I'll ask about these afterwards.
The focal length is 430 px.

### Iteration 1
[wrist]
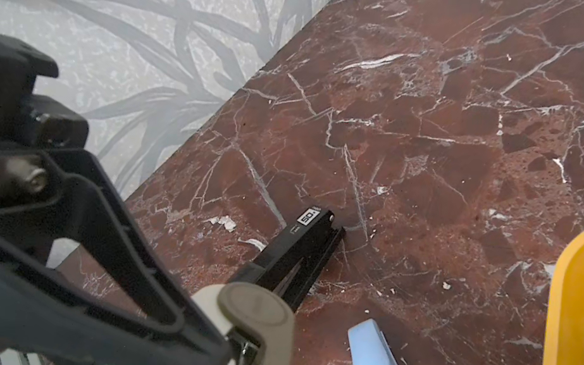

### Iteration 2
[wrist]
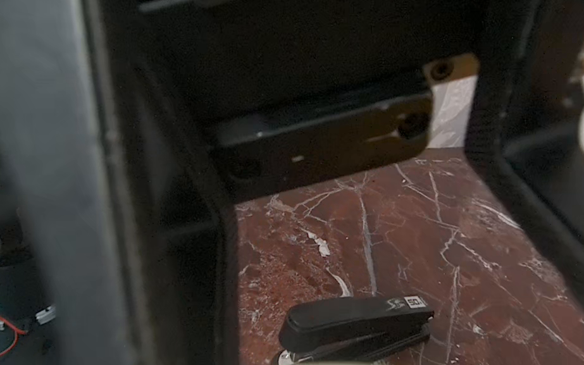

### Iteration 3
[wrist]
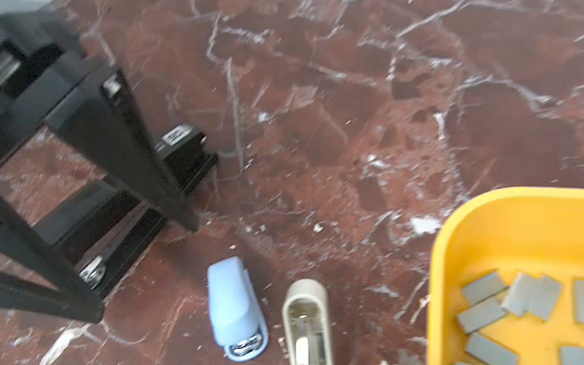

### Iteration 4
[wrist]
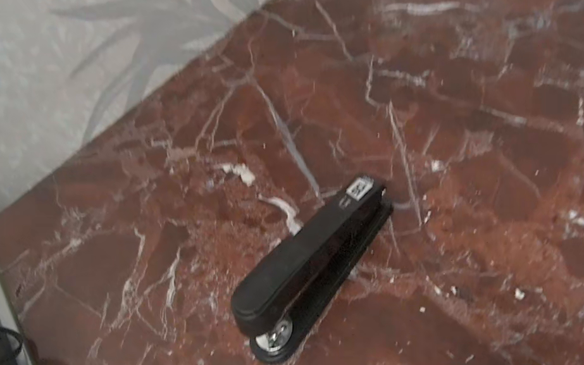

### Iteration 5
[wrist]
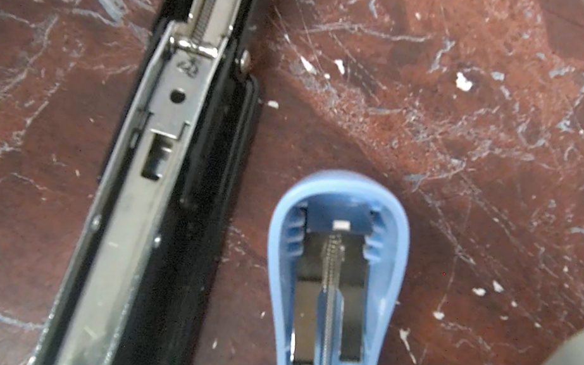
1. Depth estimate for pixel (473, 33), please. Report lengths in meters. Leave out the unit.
0.149
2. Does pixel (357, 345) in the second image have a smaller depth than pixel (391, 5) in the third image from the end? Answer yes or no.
yes
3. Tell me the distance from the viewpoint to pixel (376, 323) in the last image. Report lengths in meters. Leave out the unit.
0.092
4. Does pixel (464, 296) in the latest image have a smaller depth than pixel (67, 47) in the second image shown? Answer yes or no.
no
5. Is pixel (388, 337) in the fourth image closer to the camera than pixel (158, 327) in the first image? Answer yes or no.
no
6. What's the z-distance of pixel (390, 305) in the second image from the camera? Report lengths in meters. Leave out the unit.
0.358
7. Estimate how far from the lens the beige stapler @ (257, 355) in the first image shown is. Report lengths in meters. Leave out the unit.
0.111
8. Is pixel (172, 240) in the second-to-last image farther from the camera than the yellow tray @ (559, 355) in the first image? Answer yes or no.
yes
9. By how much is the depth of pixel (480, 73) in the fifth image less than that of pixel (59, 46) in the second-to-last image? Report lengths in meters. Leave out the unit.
0.412
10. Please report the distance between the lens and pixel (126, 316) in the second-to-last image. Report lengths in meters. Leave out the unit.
0.370
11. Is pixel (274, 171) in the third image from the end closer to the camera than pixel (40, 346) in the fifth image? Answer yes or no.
no
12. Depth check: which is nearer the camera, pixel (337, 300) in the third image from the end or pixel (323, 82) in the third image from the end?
pixel (337, 300) in the third image from the end
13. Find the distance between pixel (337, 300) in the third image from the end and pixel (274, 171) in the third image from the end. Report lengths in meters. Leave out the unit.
0.118
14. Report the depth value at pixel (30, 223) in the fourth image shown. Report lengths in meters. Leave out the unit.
0.490
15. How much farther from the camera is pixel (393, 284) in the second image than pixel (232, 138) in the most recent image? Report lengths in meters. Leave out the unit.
0.318
